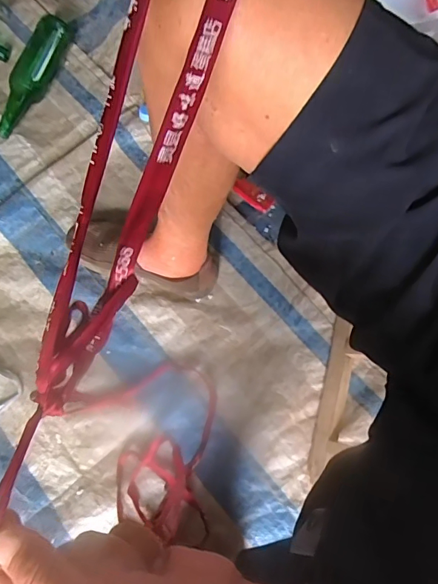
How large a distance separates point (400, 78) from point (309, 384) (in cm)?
50.5

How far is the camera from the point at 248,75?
1.082 feet

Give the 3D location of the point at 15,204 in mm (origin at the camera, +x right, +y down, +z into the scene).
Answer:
(-374, -160, 796)

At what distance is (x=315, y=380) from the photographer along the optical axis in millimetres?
731

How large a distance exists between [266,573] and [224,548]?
11.41 inches

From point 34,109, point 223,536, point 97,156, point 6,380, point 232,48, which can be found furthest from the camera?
point 34,109

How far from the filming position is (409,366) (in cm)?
39.5

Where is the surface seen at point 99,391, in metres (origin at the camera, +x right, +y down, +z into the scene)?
(-0.201, 0.167, 0.718)

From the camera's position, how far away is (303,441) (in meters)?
0.700

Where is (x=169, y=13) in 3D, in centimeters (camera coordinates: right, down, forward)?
(-3.5, -19.1, 31.1)

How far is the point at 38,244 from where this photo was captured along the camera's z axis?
0.791 meters

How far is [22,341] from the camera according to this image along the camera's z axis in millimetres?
742

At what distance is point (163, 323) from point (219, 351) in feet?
0.352

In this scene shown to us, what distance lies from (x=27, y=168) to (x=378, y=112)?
0.709m

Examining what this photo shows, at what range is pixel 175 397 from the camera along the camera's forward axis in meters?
0.724

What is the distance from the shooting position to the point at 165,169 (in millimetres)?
272

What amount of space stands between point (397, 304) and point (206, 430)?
1.376 feet

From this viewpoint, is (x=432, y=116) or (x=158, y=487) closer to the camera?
(x=432, y=116)

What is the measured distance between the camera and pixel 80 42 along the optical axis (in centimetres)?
94.4

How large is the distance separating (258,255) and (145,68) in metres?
0.447

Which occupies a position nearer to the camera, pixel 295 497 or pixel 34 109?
pixel 295 497

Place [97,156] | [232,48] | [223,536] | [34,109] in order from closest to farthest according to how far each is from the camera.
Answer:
1. [97,156]
2. [232,48]
3. [223,536]
4. [34,109]

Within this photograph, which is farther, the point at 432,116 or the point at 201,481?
the point at 201,481
